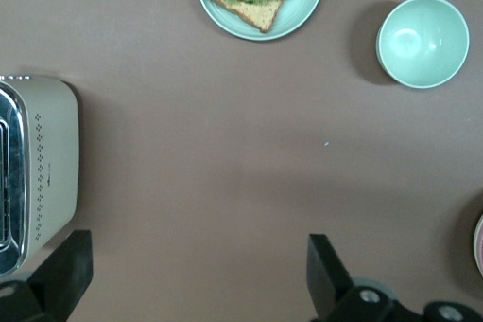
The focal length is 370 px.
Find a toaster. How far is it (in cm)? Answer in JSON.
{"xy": [10, 127], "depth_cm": 43.3}
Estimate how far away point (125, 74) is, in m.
0.601
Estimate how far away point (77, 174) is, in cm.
60.0
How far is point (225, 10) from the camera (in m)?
0.580
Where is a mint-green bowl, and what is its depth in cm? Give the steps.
Position in the image: (422, 42)
Opposite edges: (392, 11), (455, 74)
Size in the image = sqrt((455 - 392)^2 + (74 - 11)^2) = 89 px
Physical size: about 13.6 cm
Distance from the camera = focal length * physical size / size in the image = 370 * 13.6 / 89 = 56.5 cm
